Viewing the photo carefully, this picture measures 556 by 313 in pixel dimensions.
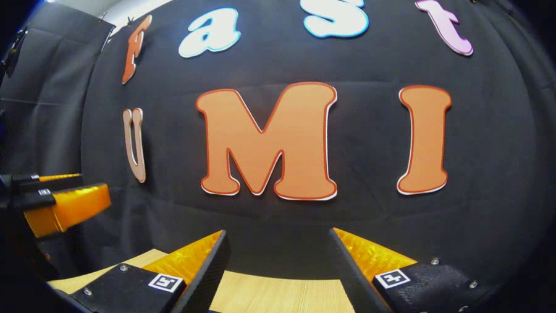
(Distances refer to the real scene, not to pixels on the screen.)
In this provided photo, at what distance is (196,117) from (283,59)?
0.316 meters

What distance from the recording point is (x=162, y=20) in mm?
576

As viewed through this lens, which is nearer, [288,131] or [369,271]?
[369,271]

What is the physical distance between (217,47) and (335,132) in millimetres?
481

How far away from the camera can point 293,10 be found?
45.1cm

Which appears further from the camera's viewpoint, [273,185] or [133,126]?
[133,126]

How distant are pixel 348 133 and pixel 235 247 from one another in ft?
1.702

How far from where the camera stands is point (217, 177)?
53.7cm

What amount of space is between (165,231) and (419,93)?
99.7 centimetres

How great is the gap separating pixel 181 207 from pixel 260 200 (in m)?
0.289

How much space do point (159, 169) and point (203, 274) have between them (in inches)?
24.84

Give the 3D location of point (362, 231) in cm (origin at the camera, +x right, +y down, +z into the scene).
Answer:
(24.0, 24.1, 48.9)

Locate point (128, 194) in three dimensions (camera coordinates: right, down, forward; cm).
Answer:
(-64.5, 19.9, 66.7)

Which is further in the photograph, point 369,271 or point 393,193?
point 393,193

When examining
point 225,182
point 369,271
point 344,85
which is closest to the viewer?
point 369,271

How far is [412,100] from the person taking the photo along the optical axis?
411mm

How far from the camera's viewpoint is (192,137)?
556 millimetres

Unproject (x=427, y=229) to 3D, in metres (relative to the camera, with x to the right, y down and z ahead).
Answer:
(0.468, 0.268, 0.450)

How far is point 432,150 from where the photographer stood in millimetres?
416

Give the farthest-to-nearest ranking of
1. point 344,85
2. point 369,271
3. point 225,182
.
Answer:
point 225,182 → point 344,85 → point 369,271

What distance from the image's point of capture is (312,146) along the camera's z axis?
18.78 inches

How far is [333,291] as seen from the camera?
20.20 inches

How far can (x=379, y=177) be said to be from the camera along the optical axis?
18.03 inches
